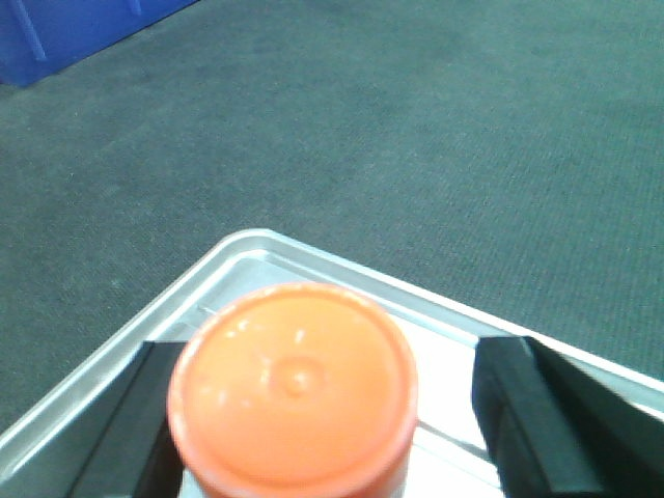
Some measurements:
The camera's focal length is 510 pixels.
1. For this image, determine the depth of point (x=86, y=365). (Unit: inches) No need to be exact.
8
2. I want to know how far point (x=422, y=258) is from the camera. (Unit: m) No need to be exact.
0.23
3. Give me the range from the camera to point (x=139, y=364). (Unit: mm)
95
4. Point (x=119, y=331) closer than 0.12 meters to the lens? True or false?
False
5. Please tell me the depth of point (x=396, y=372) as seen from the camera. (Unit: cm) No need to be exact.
9
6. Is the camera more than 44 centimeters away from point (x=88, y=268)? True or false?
False
